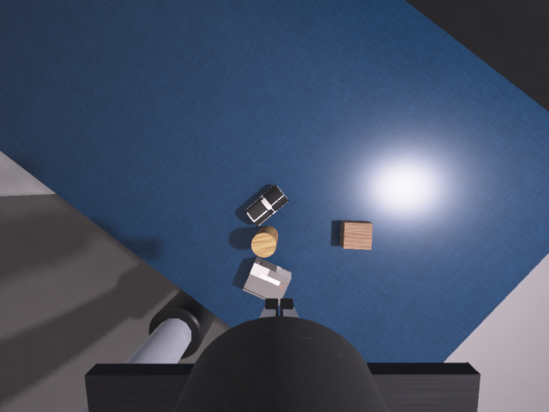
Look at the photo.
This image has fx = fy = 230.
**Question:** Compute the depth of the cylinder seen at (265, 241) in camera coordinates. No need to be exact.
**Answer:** 32 centimetres

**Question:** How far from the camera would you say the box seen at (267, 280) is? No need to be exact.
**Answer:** 35 centimetres

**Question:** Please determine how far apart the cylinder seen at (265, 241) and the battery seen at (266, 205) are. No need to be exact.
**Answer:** 5 centimetres

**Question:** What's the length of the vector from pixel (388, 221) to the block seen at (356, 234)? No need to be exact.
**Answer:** 6 centimetres

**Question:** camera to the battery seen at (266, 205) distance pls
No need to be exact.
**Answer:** 34 centimetres

